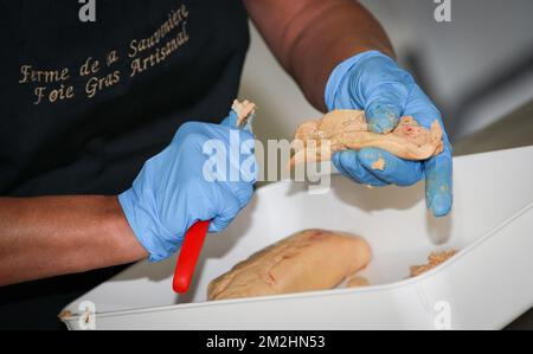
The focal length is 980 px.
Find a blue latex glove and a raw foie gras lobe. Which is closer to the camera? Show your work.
Blue latex glove: pixel (383, 116), depth ≈ 94.6 cm
Raw foie gras lobe: pixel (294, 265), depth ≈ 107.9 cm
Compare the depths: 94.6 < 107.9
Answer: blue latex glove
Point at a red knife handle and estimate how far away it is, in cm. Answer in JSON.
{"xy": [190, 256], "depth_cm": 90.4}
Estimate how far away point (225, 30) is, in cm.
118.2
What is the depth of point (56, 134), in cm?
104.8
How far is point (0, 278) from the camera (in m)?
0.94
